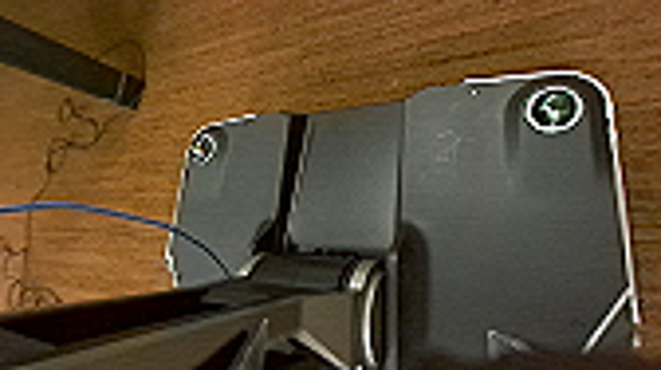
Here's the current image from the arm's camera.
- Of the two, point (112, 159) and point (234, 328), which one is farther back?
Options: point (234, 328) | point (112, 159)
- point (112, 159)
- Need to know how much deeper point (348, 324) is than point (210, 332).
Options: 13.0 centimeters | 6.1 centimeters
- 13.0 centimeters
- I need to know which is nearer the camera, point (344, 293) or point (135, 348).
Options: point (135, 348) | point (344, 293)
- point (135, 348)
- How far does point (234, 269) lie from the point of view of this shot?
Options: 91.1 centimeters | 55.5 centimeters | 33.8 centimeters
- 55.5 centimeters
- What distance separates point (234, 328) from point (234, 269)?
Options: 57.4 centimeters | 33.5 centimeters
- 33.5 centimeters
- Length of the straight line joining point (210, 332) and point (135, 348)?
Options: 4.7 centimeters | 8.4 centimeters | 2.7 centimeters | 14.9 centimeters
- 4.7 centimeters
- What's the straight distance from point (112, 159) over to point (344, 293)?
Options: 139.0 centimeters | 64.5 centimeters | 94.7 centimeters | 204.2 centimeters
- 94.7 centimeters
